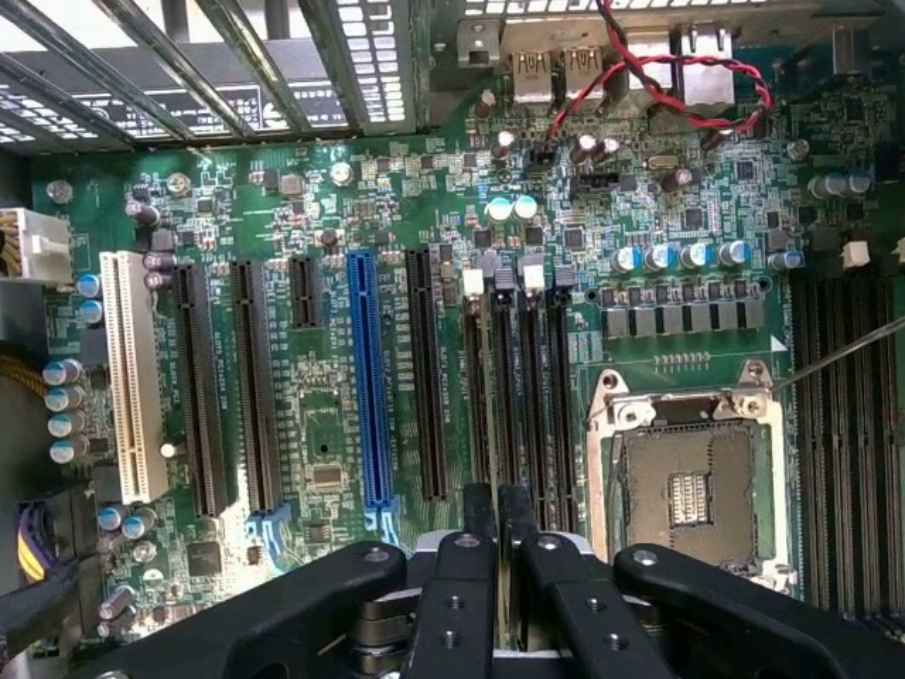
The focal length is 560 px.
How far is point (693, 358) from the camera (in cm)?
21.0
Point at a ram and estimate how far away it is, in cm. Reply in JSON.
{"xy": [489, 393], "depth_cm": 20.6}
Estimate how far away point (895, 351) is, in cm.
21.2
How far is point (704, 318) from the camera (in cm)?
20.4
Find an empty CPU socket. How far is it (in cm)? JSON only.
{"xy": [693, 483], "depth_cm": 21.1}
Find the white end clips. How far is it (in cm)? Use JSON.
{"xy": [474, 280], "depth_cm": 18.9}
